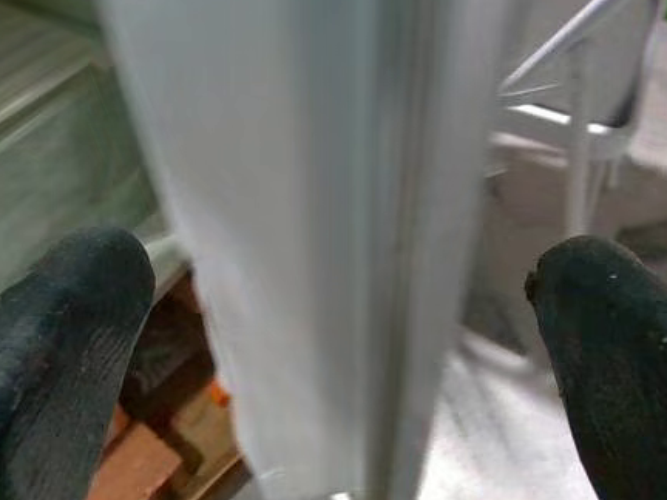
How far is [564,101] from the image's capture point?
66.1cm

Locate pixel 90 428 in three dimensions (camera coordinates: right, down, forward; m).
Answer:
(-0.032, 0.023, 0.079)

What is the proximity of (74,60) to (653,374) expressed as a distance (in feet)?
1.99

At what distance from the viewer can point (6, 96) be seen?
0.54 m

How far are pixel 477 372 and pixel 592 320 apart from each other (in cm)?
82.8

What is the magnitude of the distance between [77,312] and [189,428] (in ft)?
2.59

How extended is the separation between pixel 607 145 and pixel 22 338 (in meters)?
0.70

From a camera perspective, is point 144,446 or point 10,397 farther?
point 144,446

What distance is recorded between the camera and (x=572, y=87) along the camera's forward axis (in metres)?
0.63

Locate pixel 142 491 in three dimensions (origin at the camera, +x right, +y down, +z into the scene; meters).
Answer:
(-0.223, 0.282, 0.715)

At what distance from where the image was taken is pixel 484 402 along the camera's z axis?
2.810 feet

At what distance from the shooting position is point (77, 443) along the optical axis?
0.07 metres

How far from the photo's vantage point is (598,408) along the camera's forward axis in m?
0.09

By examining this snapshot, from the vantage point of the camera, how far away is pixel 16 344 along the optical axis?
0.06 metres

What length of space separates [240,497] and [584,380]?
2.499 feet

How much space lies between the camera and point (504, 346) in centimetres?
90.6

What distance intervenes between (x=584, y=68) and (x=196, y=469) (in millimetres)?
634

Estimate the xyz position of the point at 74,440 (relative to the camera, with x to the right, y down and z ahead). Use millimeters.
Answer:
(-31, 23, 74)

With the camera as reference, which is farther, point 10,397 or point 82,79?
point 82,79

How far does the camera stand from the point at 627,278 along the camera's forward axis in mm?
86
